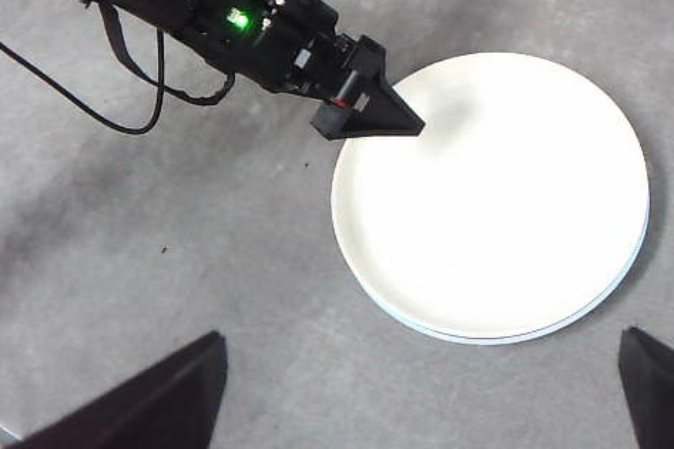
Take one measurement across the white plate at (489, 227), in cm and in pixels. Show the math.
Actual span ≈ 20.6 cm
Edge pixels: (393, 314), (595, 85)
Span in pixels = √((595 − 393)² + (314 − 85)²) = 305 px
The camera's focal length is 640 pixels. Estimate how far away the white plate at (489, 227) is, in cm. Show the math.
Distance from the camera = focal length × actual span ÷ span in pixels = 640 × 20.6 ÷ 305 = 43.2 cm
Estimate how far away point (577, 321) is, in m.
0.390
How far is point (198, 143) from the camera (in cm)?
52.2
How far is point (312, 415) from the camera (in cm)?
39.3
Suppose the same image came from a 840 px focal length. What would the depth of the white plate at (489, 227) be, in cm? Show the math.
Distance from the camera = focal length × actual span ÷ span in pixels = 840 × 20.6 ÷ 305 = 56.7 cm
